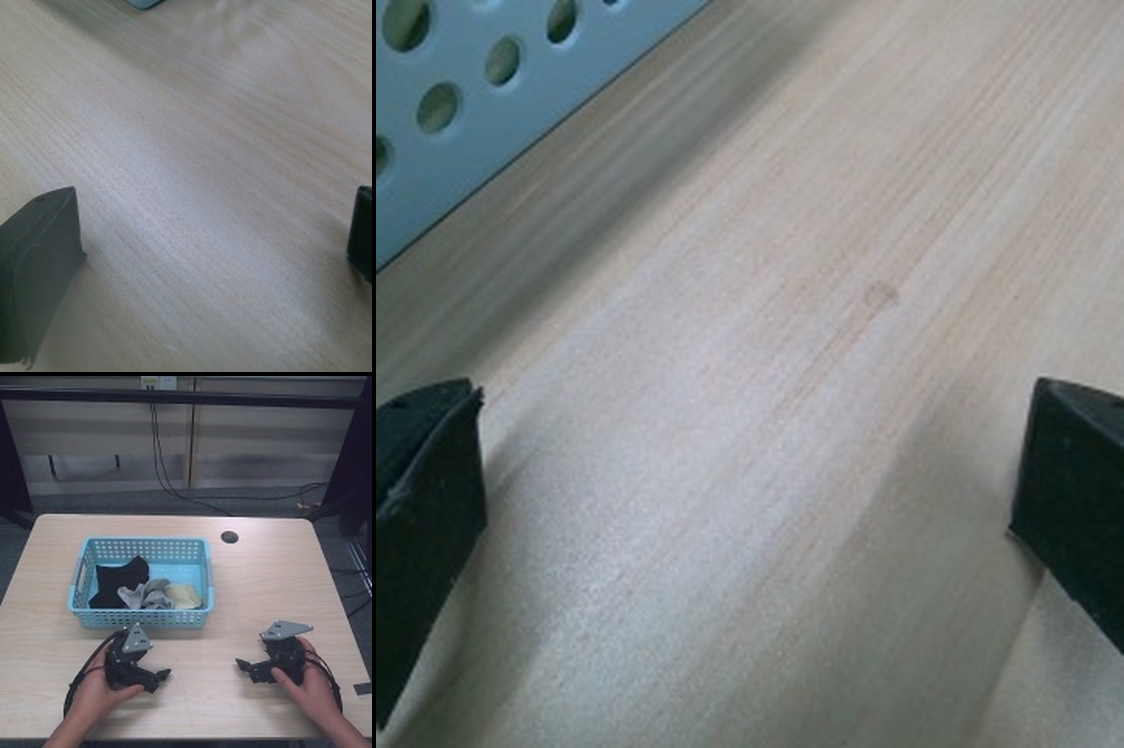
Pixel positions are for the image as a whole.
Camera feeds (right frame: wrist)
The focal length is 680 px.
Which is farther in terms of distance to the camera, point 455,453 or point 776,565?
point 776,565

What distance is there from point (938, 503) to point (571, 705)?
0.061 metres

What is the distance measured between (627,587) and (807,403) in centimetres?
4.1

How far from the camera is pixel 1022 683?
9.5 centimetres

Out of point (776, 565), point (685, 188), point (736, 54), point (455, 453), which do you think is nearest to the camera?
point (455, 453)

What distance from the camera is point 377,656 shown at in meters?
0.060

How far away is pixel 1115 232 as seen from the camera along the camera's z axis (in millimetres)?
138

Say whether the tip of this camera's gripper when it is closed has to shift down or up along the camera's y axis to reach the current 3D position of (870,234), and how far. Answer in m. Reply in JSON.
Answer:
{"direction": "up", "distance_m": 0.034}

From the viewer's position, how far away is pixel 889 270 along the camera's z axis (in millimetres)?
128

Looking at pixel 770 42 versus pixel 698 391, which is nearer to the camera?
pixel 698 391

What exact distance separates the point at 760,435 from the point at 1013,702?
0.050 metres

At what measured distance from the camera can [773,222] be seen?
0.130 m

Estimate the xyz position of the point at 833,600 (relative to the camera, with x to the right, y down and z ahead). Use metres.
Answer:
(0.011, 0.032, 0.097)

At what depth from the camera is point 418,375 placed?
0.108 m

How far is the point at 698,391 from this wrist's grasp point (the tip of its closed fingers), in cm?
0.9

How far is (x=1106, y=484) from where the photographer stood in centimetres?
7.7

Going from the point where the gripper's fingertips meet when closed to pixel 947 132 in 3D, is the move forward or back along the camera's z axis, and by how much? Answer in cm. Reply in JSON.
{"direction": "forward", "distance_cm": 3.3}

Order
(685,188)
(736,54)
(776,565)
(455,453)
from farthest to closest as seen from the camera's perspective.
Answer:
(736,54)
(685,188)
(776,565)
(455,453)

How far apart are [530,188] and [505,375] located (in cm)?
4.2

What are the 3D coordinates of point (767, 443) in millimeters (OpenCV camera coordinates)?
(2, 11, 108)

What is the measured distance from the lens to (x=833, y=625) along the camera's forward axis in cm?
9.6

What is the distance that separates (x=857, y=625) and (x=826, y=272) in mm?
61

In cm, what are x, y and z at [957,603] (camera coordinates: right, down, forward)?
(2.9, 3.3, 9.9)

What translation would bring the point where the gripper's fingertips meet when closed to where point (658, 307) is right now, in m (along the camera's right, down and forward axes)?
(-0.015, -0.019, 0.005)

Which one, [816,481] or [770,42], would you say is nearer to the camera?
[816,481]

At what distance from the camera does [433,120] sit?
0.352ft

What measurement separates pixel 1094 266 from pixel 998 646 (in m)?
0.075
